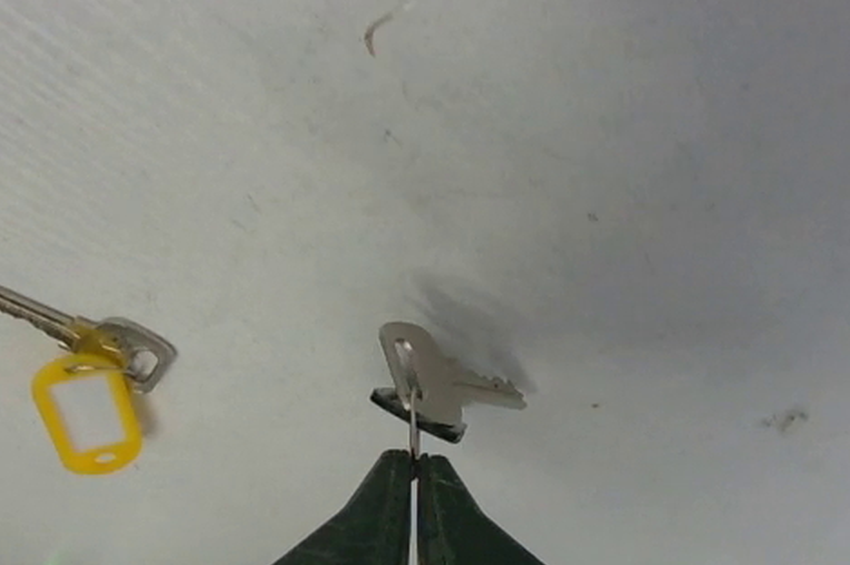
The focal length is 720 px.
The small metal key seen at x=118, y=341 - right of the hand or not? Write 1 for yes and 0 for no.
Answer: 0
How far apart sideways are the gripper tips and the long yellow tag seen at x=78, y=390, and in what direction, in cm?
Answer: Left 8.9 cm.
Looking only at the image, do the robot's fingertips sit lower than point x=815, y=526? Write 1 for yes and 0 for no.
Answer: 0.
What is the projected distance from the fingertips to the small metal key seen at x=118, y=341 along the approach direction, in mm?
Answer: 43 mm.
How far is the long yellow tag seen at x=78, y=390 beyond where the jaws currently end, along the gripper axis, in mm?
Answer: 35 mm.
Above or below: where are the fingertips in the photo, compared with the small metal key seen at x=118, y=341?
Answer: Below.
